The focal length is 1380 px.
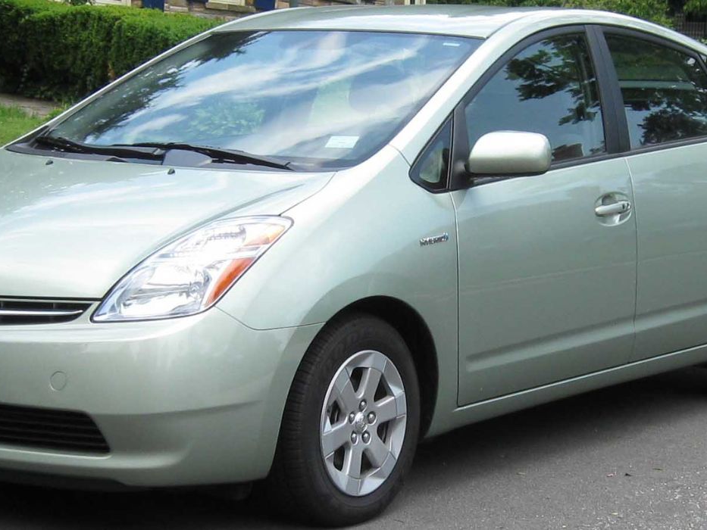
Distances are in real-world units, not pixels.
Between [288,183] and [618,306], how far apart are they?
1.60m

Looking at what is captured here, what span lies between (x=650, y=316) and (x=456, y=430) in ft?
3.03

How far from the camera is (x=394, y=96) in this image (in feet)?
16.0

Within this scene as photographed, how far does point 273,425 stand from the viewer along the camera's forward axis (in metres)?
4.00

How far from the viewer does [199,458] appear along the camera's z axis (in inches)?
153

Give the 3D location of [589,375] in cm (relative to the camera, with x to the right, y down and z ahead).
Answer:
(91, 43, 533)

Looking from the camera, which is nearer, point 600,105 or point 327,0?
point 600,105

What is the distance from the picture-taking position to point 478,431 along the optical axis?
5722mm

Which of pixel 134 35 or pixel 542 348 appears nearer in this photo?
pixel 542 348

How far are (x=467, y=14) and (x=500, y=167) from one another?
3.78ft

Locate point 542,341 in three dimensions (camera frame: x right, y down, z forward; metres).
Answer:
(0.68, 0.27, 5.00)

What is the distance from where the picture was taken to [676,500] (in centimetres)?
483

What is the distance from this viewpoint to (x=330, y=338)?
13.6ft

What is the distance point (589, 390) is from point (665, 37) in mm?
1697

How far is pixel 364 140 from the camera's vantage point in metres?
4.65

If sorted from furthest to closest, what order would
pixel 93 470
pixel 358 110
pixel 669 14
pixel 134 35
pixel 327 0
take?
pixel 669 14 > pixel 327 0 > pixel 134 35 > pixel 358 110 > pixel 93 470

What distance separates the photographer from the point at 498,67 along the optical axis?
16.6 feet

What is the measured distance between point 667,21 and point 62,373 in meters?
25.1

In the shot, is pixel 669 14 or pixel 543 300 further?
pixel 669 14

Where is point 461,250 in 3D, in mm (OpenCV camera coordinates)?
(359, -46, 4597)

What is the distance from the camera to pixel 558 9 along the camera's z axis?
566 centimetres

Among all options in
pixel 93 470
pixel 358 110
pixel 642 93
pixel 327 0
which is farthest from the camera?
pixel 327 0

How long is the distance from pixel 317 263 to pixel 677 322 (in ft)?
7.06
